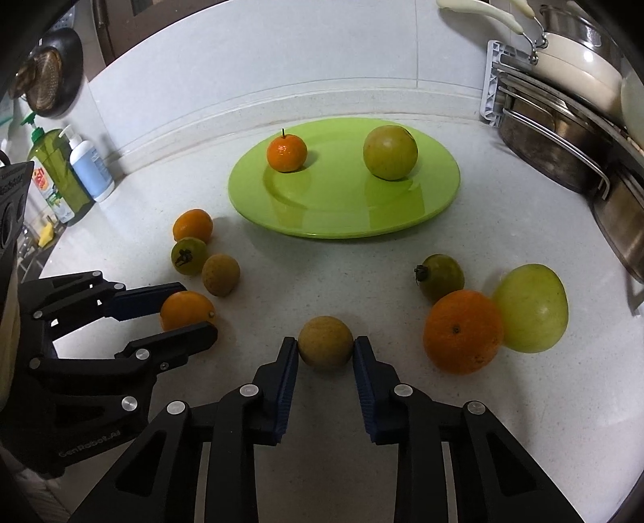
Input: Compared to 1 cm, is the yellow-green fruit at column 325, row 340 wider? Format: JSON
Output: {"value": true}
Input: The yellow-green fruit at column 325, row 340 and the green plate at column 332, row 198: which one is nearer to the camera? Format: JSON
Output: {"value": "yellow-green fruit"}
